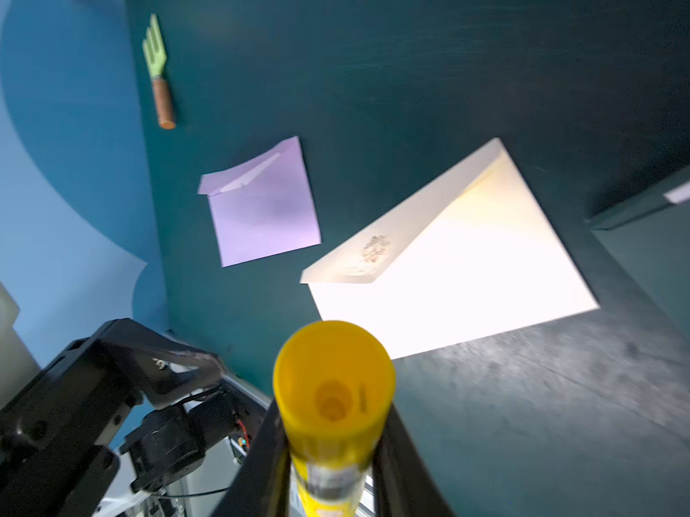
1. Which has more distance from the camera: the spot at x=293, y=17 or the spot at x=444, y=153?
the spot at x=293, y=17
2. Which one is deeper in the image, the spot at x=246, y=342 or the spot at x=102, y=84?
the spot at x=102, y=84
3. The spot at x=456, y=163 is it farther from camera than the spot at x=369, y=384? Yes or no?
yes
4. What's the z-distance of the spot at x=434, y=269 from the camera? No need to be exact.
0.24 metres
